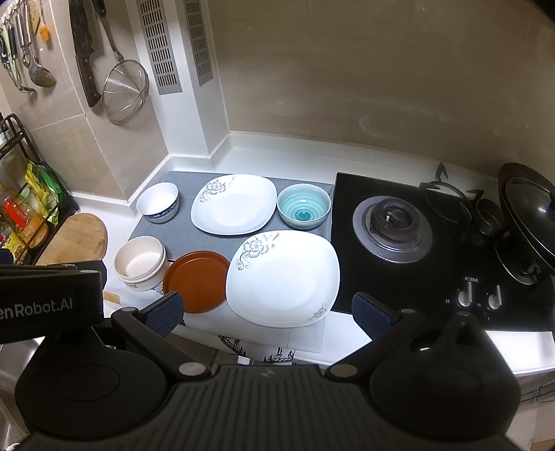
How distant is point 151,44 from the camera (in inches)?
18.51

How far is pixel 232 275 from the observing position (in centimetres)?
50.5

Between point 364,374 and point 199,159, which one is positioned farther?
point 199,159

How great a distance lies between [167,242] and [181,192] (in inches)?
6.88

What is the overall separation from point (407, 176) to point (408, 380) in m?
0.76

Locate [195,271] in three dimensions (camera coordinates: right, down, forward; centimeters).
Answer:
(-15.9, 7.8, 52.9)

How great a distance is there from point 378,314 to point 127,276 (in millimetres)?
561

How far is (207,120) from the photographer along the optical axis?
0.67 m

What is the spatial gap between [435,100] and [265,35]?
1.571 feet

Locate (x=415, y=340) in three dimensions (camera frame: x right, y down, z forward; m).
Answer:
(0.045, 0.033, 0.067)

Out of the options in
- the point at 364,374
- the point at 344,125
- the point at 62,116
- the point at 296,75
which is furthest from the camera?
the point at 344,125

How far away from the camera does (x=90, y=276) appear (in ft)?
0.31

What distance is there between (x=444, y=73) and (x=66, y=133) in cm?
97.2

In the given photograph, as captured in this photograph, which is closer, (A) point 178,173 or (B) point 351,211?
(B) point 351,211

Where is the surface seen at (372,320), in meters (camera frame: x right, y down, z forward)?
(0.047, 0.040, 0.109)

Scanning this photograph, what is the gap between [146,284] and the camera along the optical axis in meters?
0.49

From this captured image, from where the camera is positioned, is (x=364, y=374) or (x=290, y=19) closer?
(x=364, y=374)

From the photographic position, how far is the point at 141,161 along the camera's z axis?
64.1 centimetres

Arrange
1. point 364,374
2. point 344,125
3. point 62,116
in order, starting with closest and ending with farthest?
1. point 364,374
2. point 62,116
3. point 344,125

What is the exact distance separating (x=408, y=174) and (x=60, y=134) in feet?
3.28

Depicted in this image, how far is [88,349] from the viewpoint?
0.180 feet

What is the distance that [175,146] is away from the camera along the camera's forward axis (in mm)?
723

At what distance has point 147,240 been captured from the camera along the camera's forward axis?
554mm
